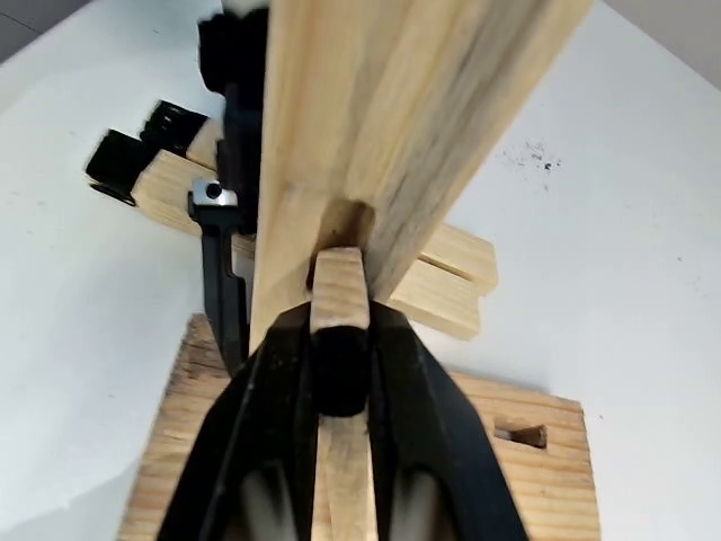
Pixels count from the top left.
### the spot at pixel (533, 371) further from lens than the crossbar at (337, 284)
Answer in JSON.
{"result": true}

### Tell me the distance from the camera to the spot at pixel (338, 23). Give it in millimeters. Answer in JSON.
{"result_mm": 66}

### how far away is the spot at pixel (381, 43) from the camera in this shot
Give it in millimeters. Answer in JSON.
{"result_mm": 68}

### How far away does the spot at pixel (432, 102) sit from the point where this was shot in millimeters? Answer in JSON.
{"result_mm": 72}

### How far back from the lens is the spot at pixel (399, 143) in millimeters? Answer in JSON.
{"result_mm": 77}

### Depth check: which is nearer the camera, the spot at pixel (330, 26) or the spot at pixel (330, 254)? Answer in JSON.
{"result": "spot at pixel (330, 26)"}

